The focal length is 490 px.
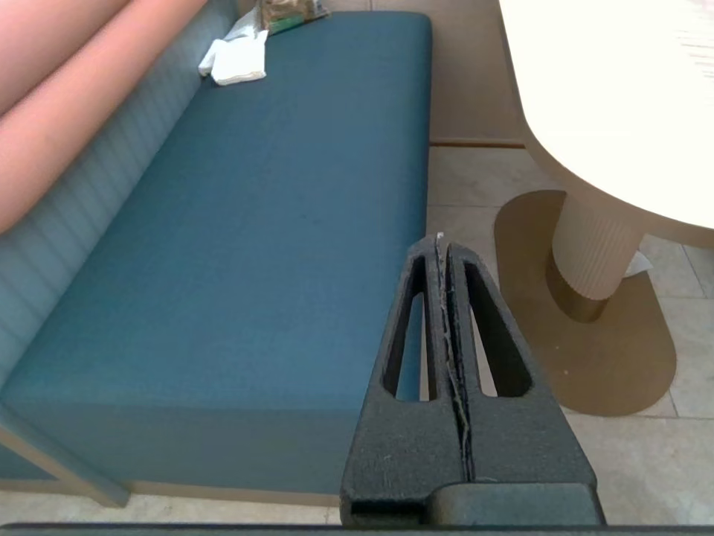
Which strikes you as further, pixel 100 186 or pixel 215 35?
pixel 215 35

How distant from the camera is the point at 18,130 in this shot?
62.7 centimetres

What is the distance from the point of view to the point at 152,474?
2.701ft

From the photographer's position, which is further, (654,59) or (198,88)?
(198,88)

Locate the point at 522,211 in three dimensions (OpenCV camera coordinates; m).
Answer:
(0.459, -0.158, 1.309)

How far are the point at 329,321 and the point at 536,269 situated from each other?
27.54 inches

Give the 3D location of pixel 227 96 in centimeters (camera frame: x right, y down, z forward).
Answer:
(-28.0, -37.5, 108.2)

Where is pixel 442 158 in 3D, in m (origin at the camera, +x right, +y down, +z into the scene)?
(0.279, -0.358, 1.563)

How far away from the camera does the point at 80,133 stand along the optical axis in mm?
716

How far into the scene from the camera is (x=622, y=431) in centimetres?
90.9

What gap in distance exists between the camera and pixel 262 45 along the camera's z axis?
3.975 feet

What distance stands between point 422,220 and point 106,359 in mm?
499

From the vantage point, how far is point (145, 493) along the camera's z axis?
917mm

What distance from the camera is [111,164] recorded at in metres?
0.859

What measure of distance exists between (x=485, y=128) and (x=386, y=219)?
37.59 inches

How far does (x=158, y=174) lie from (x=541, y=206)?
0.964m

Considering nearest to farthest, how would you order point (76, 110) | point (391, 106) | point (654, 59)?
point (654, 59) < point (76, 110) < point (391, 106)

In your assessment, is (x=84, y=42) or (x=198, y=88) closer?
(x=84, y=42)

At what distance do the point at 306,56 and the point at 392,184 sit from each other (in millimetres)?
530

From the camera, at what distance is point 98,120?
29.65 inches

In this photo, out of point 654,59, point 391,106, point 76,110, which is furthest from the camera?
point 391,106

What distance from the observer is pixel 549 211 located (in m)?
1.303

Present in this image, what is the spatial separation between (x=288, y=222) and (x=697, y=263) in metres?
1.049
